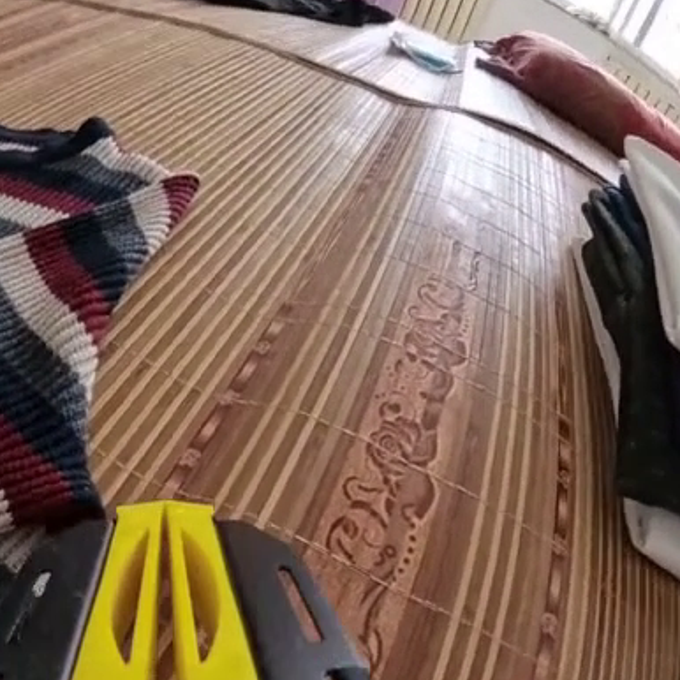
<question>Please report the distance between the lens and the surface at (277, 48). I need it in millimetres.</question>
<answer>806 millimetres</answer>
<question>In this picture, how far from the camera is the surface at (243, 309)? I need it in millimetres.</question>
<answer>347 millimetres</answer>
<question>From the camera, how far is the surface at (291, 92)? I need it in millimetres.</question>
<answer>670 millimetres</answer>
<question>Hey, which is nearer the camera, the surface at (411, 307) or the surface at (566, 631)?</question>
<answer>the surface at (566, 631)</answer>
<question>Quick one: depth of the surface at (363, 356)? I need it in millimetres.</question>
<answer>323 millimetres</answer>
